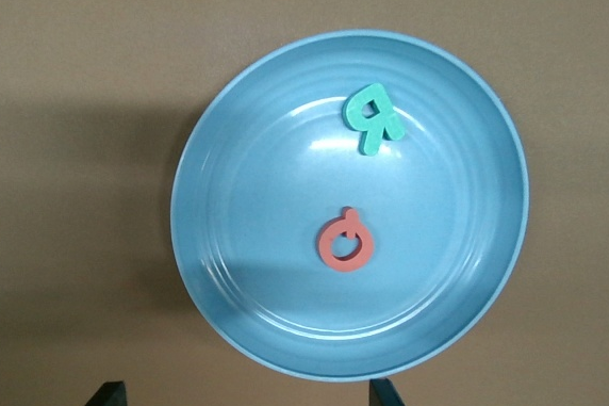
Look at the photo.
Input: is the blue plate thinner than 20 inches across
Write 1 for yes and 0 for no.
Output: 1
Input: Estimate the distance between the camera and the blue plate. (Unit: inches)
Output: around 9 inches
